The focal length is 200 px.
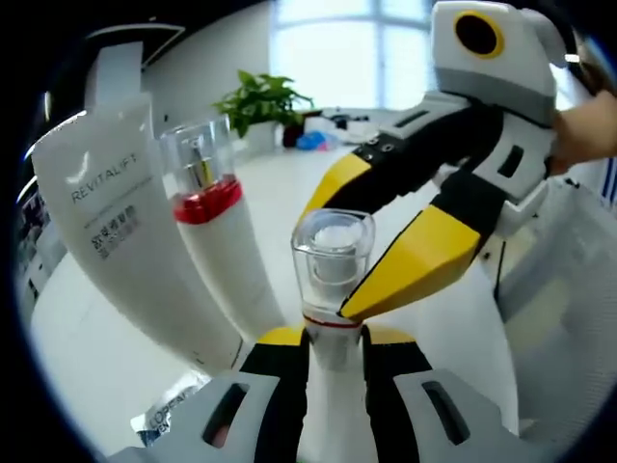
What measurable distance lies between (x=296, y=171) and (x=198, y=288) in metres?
0.479

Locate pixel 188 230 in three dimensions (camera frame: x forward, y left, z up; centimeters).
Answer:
(8.5, 7.0, 0.4)

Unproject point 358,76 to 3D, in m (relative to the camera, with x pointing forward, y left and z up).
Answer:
(1.533, -0.292, 1.567)

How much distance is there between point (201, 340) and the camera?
8.3 centimetres

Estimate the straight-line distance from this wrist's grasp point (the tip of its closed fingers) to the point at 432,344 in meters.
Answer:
0.104

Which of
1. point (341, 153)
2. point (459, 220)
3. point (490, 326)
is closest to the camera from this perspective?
point (459, 220)

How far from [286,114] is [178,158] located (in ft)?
2.517

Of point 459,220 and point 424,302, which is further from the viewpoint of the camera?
point 424,302

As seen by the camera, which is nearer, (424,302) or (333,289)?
(333,289)

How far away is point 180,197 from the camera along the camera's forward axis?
0.081m

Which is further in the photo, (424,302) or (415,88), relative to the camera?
(415,88)

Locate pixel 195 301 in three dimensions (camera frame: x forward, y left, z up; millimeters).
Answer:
(82, 66, -32)

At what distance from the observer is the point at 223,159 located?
3.74 inches

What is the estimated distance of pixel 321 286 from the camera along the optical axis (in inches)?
2.91

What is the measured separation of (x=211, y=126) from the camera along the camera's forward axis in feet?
0.264

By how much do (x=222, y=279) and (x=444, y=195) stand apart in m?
0.116

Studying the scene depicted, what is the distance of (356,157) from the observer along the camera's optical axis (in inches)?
3.53

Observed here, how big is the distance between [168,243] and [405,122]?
0.427 ft

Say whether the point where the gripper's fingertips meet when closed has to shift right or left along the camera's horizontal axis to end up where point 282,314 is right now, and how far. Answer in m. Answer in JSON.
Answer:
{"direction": "left", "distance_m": 0.039}

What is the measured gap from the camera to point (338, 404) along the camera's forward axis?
11.1cm

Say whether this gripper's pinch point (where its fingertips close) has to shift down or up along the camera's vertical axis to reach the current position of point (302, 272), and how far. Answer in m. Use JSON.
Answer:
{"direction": "up", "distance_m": 0.037}

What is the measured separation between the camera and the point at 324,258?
67 millimetres

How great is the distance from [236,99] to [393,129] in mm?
821

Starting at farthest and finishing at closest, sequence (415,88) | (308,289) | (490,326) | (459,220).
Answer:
(415,88) → (490,326) → (308,289) → (459,220)

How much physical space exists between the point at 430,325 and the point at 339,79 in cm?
215.6

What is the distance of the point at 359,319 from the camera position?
0.067 meters

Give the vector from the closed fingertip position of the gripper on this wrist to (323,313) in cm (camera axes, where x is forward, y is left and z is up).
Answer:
(-4.2, -0.1, 1.8)
